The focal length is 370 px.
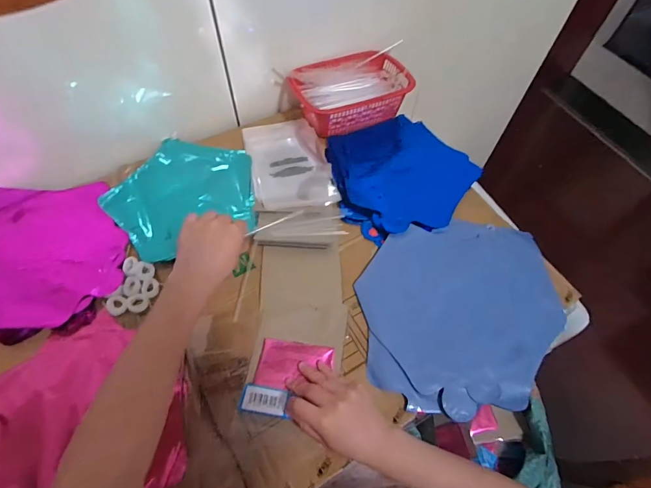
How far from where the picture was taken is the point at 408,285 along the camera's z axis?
0.534 metres

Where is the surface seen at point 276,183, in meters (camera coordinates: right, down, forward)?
(-0.081, -0.100, 0.609)

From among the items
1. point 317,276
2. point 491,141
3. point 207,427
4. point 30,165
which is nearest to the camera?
point 207,427

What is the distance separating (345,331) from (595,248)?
5.832 feet

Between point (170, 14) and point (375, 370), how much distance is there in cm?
60.3

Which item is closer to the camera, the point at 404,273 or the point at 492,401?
the point at 492,401

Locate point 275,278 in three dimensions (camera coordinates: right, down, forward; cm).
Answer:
(-7.0, 4.8, 52.3)

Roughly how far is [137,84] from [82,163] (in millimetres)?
174

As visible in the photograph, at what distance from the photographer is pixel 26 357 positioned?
1.526 ft

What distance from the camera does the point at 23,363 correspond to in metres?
0.461

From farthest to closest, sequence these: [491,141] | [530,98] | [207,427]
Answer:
[530,98]
[491,141]
[207,427]

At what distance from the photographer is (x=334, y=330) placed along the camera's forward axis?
494 mm

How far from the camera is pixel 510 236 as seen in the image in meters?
0.584

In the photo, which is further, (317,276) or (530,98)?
(530,98)

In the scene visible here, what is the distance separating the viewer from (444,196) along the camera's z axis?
0.601 m

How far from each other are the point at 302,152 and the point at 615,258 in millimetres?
1664

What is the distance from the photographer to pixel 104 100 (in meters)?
0.622

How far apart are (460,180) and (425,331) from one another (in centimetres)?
27.3

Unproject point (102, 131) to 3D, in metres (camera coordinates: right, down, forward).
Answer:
(-0.391, -0.198, 0.650)

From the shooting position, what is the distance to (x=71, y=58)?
55.4 cm

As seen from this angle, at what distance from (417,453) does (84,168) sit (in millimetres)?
700

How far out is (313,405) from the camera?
40.2cm

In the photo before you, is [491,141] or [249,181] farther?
[491,141]
